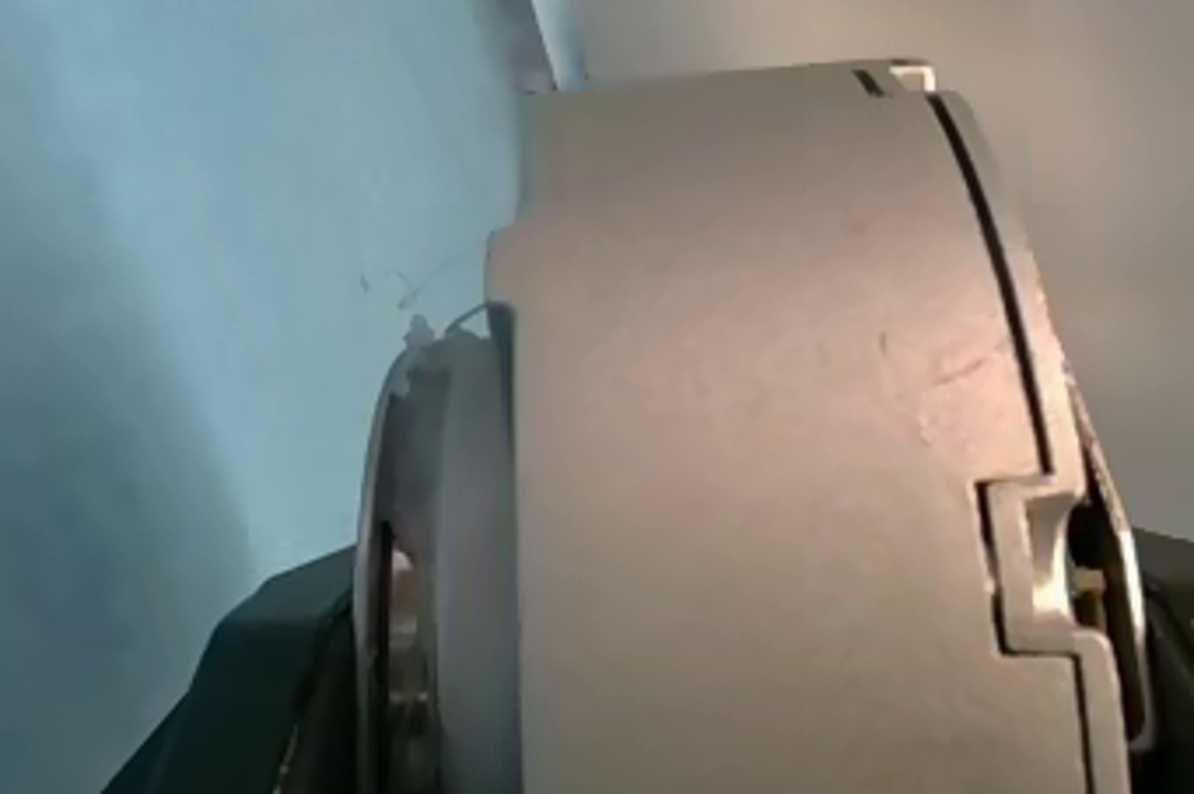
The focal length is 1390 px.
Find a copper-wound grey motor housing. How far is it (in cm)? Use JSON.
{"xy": [751, 578], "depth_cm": 6.8}
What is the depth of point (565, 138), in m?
0.087
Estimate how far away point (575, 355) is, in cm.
7.5
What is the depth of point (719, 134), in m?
0.087
